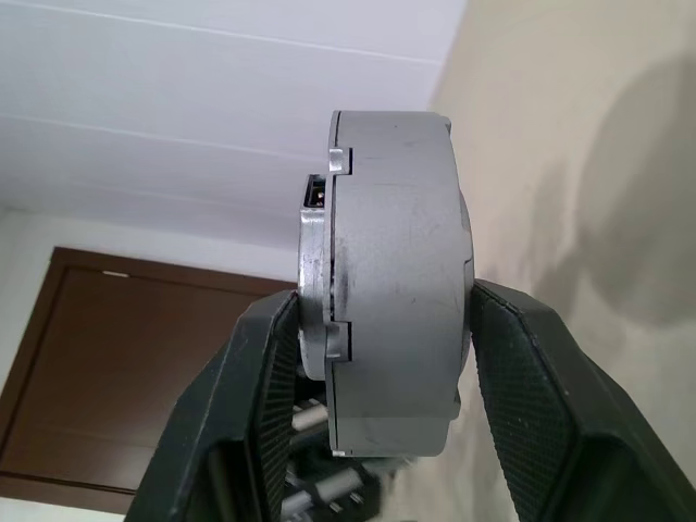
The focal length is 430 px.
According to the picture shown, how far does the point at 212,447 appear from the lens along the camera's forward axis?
0.058m

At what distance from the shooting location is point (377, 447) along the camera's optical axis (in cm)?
10.9

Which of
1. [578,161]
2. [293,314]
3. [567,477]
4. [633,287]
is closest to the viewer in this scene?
[567,477]

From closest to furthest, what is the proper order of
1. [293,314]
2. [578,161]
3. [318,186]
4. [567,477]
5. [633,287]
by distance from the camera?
1. [567,477]
2. [293,314]
3. [318,186]
4. [633,287]
5. [578,161]

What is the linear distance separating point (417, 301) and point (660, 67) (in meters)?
0.165

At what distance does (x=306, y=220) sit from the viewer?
103mm

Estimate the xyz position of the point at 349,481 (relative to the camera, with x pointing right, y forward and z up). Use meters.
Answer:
(0.003, 0.177, -0.092)

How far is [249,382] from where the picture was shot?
0.066m

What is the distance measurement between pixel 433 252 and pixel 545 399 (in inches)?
1.48

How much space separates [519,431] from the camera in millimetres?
73

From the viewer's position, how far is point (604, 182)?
20.0 centimetres

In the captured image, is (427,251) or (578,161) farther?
(578,161)

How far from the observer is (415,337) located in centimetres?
9.0

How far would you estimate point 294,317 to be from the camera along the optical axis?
9.0 centimetres

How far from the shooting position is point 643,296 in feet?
0.534

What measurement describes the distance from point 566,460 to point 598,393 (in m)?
0.011

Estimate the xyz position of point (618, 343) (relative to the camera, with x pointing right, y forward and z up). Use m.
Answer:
(0.112, 0.173, -0.034)

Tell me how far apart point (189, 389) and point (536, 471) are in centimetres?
5.6

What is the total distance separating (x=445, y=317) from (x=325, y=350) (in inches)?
1.03

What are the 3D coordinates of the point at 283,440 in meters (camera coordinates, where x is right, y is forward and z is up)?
(-0.010, 0.076, -0.032)

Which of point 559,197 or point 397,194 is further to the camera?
point 559,197

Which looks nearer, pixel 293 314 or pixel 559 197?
pixel 293 314

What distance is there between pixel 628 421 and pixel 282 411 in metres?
0.053
